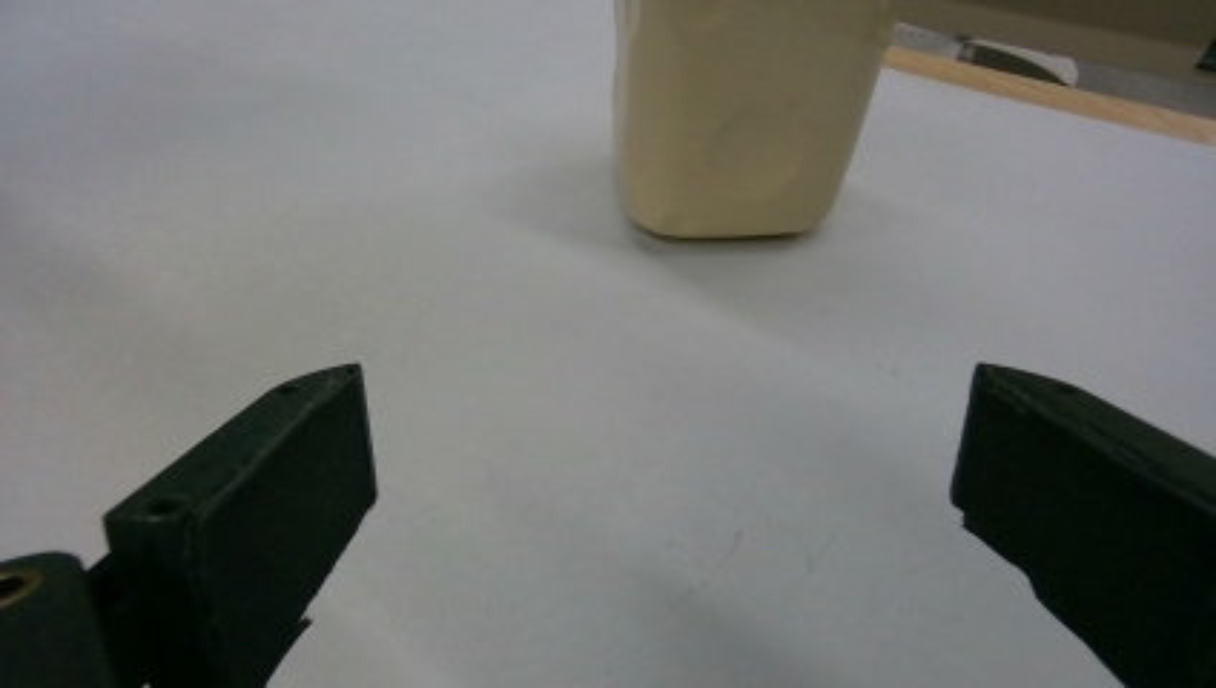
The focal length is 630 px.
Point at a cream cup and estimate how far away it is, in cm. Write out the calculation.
Pixel: (747, 116)
Endpoints: (615, 118), (864, 118)
Span in the image = 864 - 615 = 249 px
Actual span: about 8.4 cm
Depth = focal length * actual span / span in the image = 630 * 8.4 / 249 = 21.3 cm
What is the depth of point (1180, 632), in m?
0.06
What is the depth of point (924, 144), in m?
0.30
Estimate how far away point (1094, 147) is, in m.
0.30
